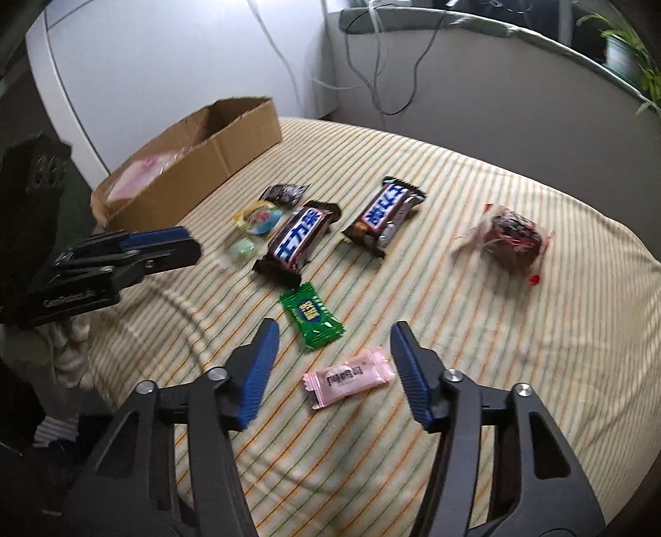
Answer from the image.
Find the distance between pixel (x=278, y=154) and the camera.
About 293 millimetres
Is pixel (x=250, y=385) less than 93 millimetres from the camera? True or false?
True
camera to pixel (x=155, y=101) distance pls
About 292 millimetres
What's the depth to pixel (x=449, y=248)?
About 180 millimetres
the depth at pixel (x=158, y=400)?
About 58 millimetres
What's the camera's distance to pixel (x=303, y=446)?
About 113 millimetres
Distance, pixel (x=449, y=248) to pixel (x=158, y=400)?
About 197 millimetres
